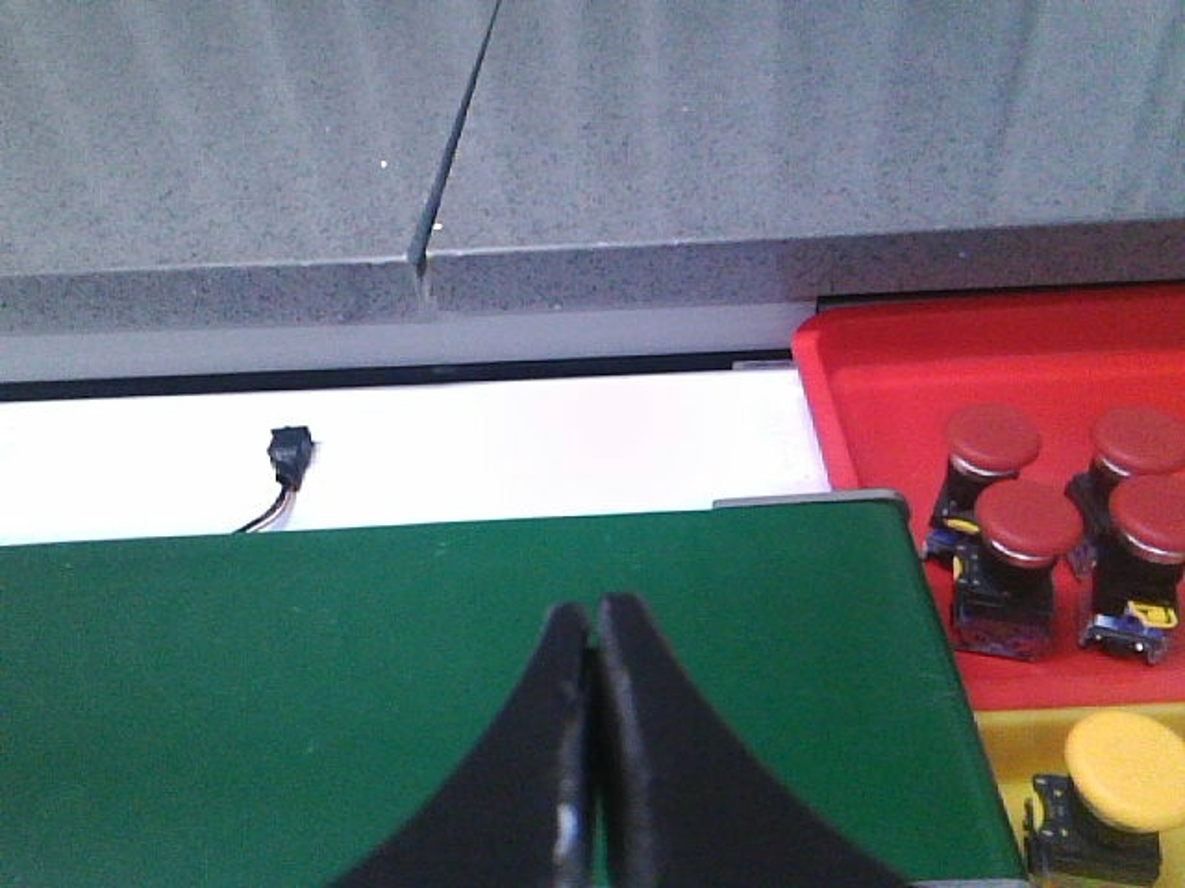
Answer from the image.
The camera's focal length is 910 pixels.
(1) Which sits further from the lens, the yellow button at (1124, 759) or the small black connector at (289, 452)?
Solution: The small black connector
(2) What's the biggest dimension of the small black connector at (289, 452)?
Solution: 3.3 cm
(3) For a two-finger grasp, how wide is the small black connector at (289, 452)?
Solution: 2.3 cm
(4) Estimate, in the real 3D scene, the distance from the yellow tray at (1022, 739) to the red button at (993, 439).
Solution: 11.8 cm
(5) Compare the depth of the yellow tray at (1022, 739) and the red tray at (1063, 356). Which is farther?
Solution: The red tray
